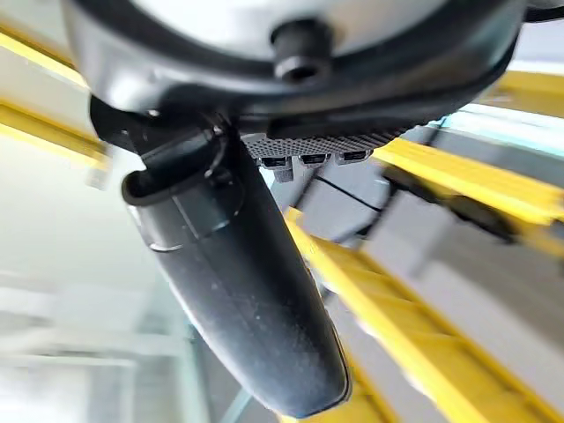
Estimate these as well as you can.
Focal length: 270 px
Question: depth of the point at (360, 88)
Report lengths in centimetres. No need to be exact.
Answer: Approx. 5 cm.

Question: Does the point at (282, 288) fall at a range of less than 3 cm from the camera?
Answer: No.

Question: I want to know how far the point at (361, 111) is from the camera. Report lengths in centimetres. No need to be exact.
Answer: Approx. 6 cm.

